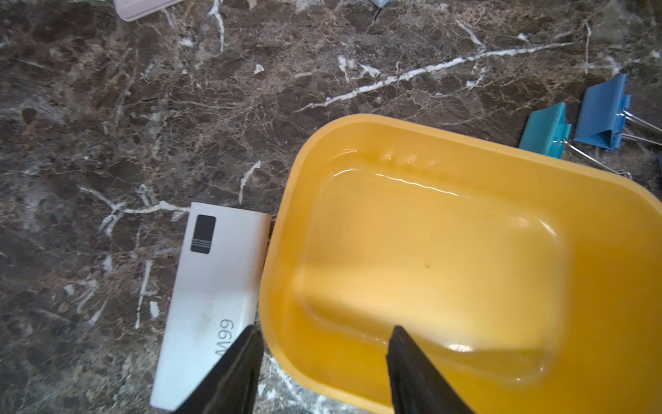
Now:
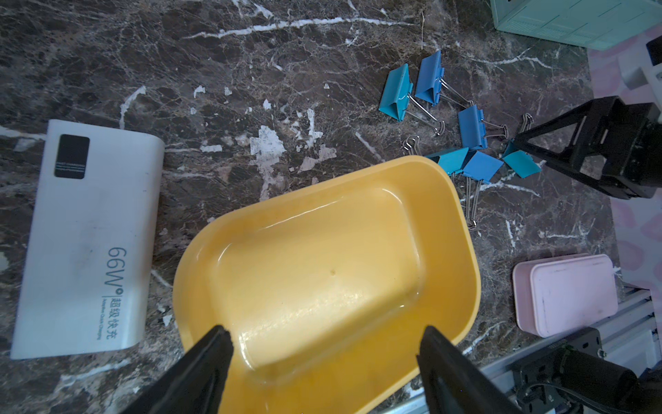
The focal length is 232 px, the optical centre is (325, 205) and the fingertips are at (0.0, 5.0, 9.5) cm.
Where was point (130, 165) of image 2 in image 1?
[242, 243]
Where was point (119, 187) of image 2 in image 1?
[233, 263]
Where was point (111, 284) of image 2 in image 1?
[220, 354]
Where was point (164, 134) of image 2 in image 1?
[272, 204]
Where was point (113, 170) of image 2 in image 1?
[230, 246]
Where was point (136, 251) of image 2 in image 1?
[241, 324]
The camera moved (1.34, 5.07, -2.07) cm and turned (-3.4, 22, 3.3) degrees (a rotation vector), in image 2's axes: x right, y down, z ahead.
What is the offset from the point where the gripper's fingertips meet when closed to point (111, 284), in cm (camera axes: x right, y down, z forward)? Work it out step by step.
In image 1: (220, 354)
Lens distortion: small
Corrected for the turn = (220, 354) rotated by (3.4, -22, -3.3) degrees = (103, 386)
Disparity in y = 386 − 284 = 102 px
Pixels from centre = 386 − 205 = 181 px
Depth = (focal length × move down − pixels from centre × move ahead) ÷ disparity = (232 × 5.07 − 181 × (-2.07)) ÷ 102 = (1176.24 − (-374.67)) ÷ 102 = 1550.91 ÷ 102 = 15.2 cm
Right of the camera ≈ -14.0 cm
Down from the camera ≈ 4.9 cm
From the fingertips = (right, down, depth) − fingertips = (-14.0, 4.9, 15.2) − (0.0, 5.0, 9.5) = (-14.0, -0.1, 5.7) cm
Between the fingers? no
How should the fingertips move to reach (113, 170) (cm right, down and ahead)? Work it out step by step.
In image 1: (230, 246)
Lens distortion: small
Corrected for the turn = (230, 246) rotated by (3.4, -22, -3.3) degrees = (104, 251)
Disparity in y = 251 − 170 = 81 px
Pixels from centre = 251 − 205 = 46 px
Depth = (focal length × move down − pixels from centre × move ahead) ÷ disparity = (232 × 5.07 − 46 × (-2.07)) ÷ 81 = (1176.24 − (-95.22)) ÷ 81 = 1271.46 ÷ 81 = 15.7 cm
Right of the camera = (x − centre x) × depth ÷ focal length = (113 − 325) × 15.7 ÷ 232 = -14.3 cm
Down from the camera = (y − centre y) × depth ÷ focal length = (170 − 205) × 15.7 ÷ 232 = -2.4 cm
From the fingertips = (right, down, depth) − fingertips = (-14.3, -2.4, 15.7) − (0.0, 5.0, 9.5) = (-14.3, -7.4, 6.2) cm
Between the fingers? no
